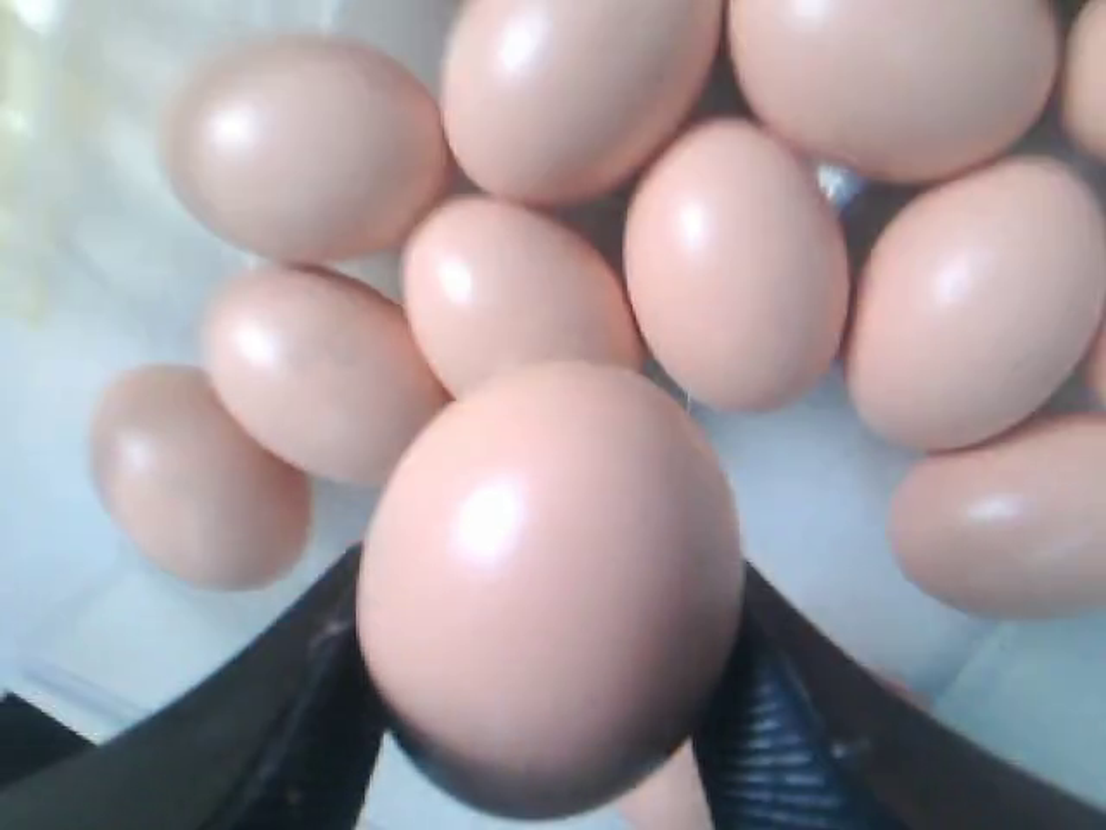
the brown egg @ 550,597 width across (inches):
1.7
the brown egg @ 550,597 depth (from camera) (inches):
3.3
